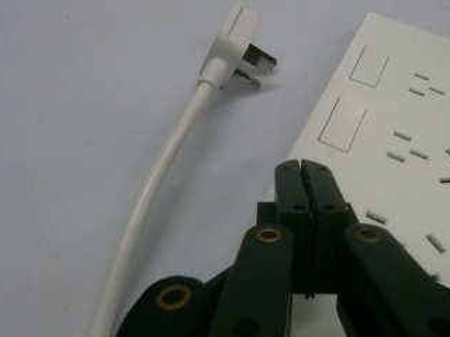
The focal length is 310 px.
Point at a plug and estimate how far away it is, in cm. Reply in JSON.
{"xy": [232, 49], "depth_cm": 15.1}
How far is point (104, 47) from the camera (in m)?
0.188
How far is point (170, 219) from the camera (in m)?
0.136
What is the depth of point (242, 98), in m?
0.174
